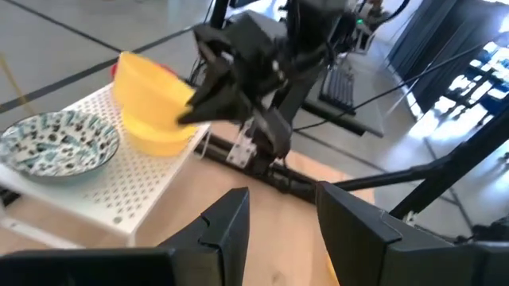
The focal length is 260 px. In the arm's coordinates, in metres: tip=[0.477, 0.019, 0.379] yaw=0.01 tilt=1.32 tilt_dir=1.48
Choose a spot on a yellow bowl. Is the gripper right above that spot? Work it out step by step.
Yellow bowl: pixel (157, 142)
Spot straight below the gripper: below the picture
Offset right in the picture ≈ -0.099 m
Offset up in the picture ≈ 0.231 m
Picture right, in the arm's axes = (cos(yaw), sin(yaw)) = (cos(0.01), sin(0.01)) = (1.000, 0.010)
Picture up, in the arm's axes = (-sin(yaw), cos(yaw)) = (-0.010, 1.000)
Move = offset right * picture right + offset up * picture up = -0.099 * (1.000, 0.010) + 0.231 * (-0.010, 1.000) = (-0.101, 0.230) m
Target = tip + move = (0.477, 0.019) + (-0.101, 0.230) = (0.376, 0.249) m
Distance to move = sqrt((-0.101)^2 + 0.230^2) = 0.251 m
Lined up (within 0.02 m)? 0.251 >= 0.02, so no
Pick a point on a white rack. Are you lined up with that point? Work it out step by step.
White rack: pixel (112, 198)
Spot straight below the gripper: below the picture
Offset right in the picture ≈ -0.127 m
Offset up in the picture ≈ 0.154 m
Picture right, in the arm's axes = (cos(yaw), sin(yaw)) = (cos(0.01), sin(0.01)) = (1.000, 0.010)
Picture up, in the arm's axes = (-sin(yaw), cos(yaw)) = (-0.010, 1.000)
Move = offset right * picture right + offset up * picture up = -0.127 * (1.000, 0.010) + 0.154 * (-0.010, 1.000) = (-0.129, 0.153) m
Target = tip + move = (0.477, 0.019) + (-0.129, 0.153) = (0.348, 0.172) m
Distance to move = sqrt((-0.129)^2 + 0.153^2) = 0.200 m
Lined up (within 0.02 m)? 0.200 >= 0.02, so no
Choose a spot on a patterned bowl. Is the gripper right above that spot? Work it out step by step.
Patterned bowl: pixel (59, 144)
Spot straight below the gripper: below the picture
Offset right in the picture ≈ -0.221 m
Offset up in the picture ≈ 0.206 m
Picture right, in the arm's axes = (cos(yaw), sin(yaw)) = (cos(0.01), sin(0.01)) = (1.000, 0.010)
Picture up, in the arm's axes = (-sin(yaw), cos(yaw)) = (-0.010, 1.000)
Move = offset right * picture right + offset up * picture up = -0.221 * (1.000, 0.010) + 0.206 * (-0.010, 1.000) = (-0.223, 0.204) m
Target = tip + move = (0.477, 0.019) + (-0.223, 0.204) = (0.254, 0.223) m
Distance to move = sqrt((-0.223)^2 + 0.204^2) = 0.302 m
Lined up (within 0.02 m)? 0.302 >= 0.02, so no
